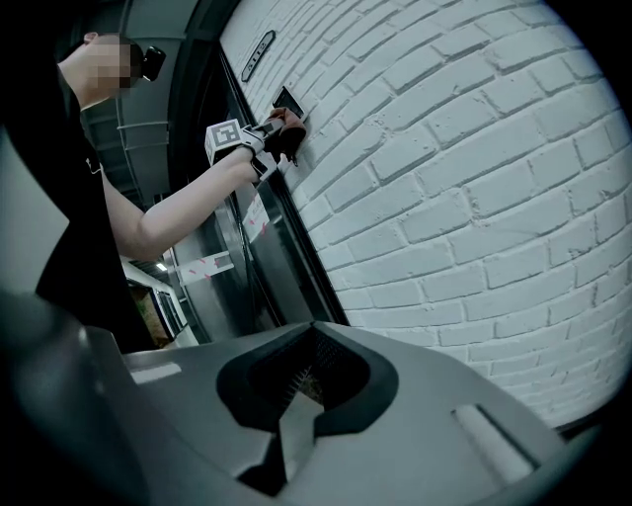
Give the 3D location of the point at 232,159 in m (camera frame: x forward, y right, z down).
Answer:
(0.241, -0.163, -0.177)

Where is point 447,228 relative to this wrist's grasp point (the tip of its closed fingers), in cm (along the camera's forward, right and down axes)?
(9.1, 22.3, -8.9)

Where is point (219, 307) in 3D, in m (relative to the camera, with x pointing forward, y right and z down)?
(1.538, -1.153, 0.683)

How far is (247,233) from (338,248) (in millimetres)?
1033

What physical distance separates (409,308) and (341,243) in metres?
0.21

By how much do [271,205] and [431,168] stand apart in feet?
1.31

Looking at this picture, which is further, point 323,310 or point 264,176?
point 323,310

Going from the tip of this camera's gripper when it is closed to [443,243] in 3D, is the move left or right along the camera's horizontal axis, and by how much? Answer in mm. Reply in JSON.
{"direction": "right", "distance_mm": 223}

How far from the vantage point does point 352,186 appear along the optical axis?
291 millimetres

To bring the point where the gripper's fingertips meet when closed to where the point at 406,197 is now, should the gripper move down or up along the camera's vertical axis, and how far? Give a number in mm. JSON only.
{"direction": "up", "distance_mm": 146}

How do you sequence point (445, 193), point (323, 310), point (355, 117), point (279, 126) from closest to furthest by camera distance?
point (445, 193), point (355, 117), point (279, 126), point (323, 310)

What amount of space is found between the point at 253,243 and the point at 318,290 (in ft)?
2.99

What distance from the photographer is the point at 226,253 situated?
1789 mm

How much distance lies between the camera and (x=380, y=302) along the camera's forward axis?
0.32 metres

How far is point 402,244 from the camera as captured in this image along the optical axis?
258 mm

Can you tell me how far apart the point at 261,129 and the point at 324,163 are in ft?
0.54

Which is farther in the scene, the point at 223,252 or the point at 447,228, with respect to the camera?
the point at 223,252

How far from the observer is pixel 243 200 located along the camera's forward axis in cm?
106.4

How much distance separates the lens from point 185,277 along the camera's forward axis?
1.42m

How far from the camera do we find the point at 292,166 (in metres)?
0.38

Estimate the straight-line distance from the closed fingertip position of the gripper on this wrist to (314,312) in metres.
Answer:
0.35

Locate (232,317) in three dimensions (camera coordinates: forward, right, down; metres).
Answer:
(1.589, -1.019, 0.816)

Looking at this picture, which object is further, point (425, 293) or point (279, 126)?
point (279, 126)

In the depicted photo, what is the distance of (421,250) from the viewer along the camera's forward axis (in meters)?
0.24

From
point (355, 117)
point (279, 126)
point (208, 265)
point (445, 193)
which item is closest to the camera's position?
point (445, 193)

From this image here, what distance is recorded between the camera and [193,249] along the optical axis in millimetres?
1555

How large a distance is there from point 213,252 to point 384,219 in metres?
2.04
